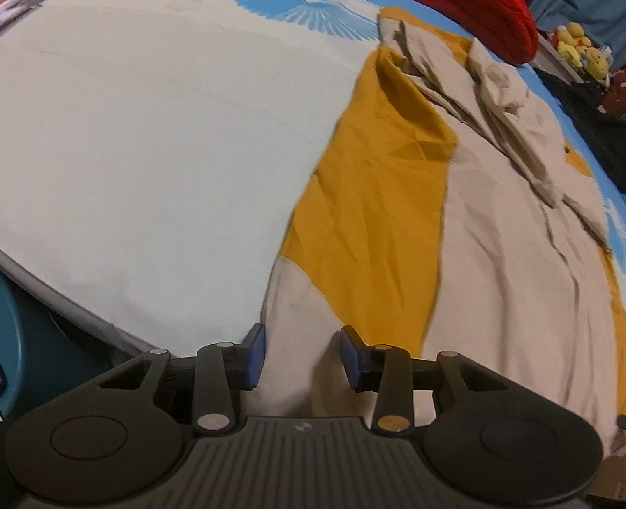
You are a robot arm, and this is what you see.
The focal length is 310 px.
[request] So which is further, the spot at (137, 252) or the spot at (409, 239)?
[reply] The spot at (409, 239).
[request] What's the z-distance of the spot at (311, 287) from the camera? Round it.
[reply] 0.18 m.
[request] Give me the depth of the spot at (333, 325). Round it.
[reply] 0.18 m.
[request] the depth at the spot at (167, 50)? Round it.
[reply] 0.24 m.
